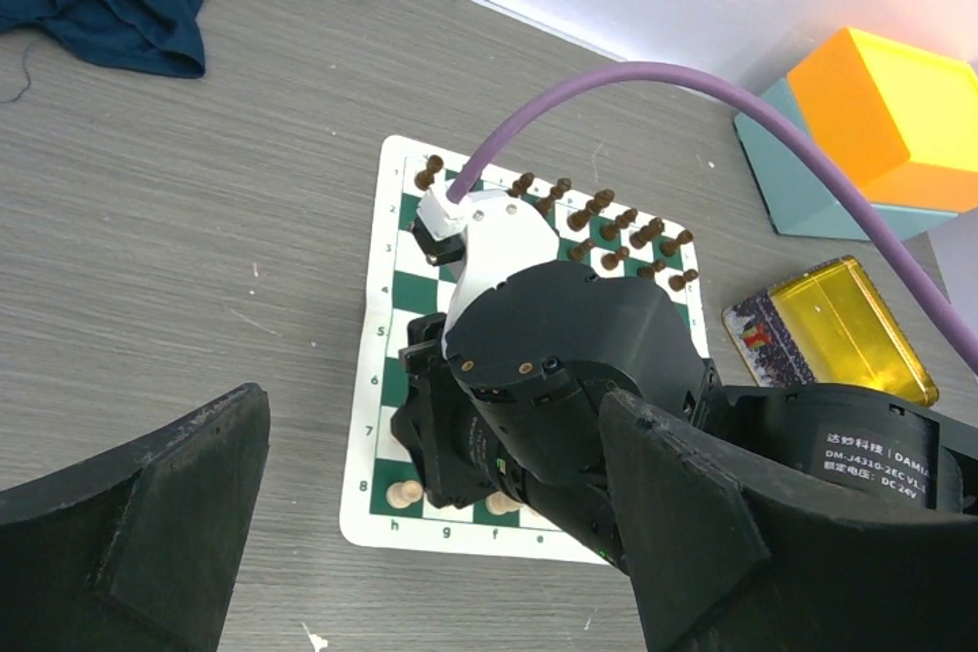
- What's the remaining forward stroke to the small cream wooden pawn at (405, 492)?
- Close to 0.076 meters.
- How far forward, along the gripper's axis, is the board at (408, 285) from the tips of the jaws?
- Around 0.237 meters forward.
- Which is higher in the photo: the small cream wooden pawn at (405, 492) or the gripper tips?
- In the photo, the gripper tips appear higher than the small cream wooden pawn at (405, 492).
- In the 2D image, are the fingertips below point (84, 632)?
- No.
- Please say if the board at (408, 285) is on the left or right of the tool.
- Left, I think.
